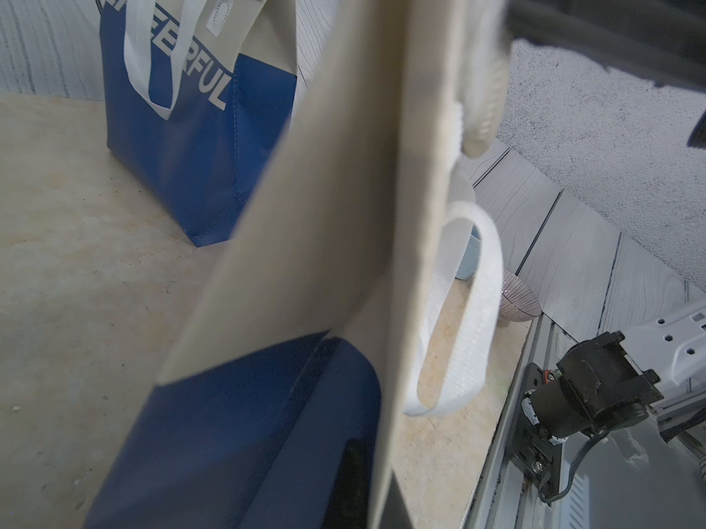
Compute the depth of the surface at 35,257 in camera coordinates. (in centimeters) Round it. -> 25 cm.
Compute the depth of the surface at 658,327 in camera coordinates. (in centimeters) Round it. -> 31 cm.
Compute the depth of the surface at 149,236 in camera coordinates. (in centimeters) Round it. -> 32 cm.
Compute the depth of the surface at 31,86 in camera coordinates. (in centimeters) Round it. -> 39 cm.
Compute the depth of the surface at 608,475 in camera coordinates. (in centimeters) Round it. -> 40 cm.
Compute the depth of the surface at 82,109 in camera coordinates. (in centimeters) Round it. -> 41 cm.
